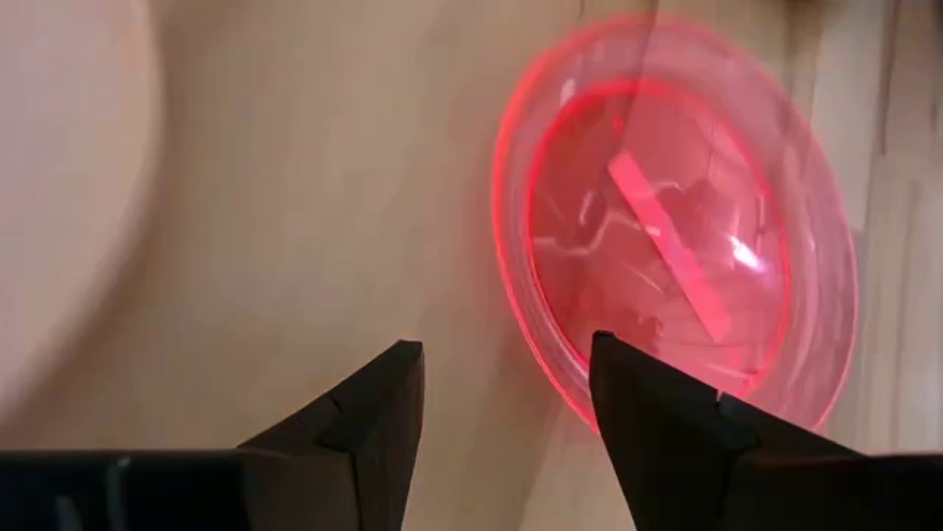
Tell me which way, left or right, the TCP should go for the cream plate at [59, 176].
=> left
Could you estimate how far the cream plate at [59, 176] is from the camera? A rough figure will do.
=> approximately 0.10 m
Please tell me how far I should go up or down in the gripper's frame to center on the cream plate at [59, 176]. A rough figure will do.
=> up by 0.04 m
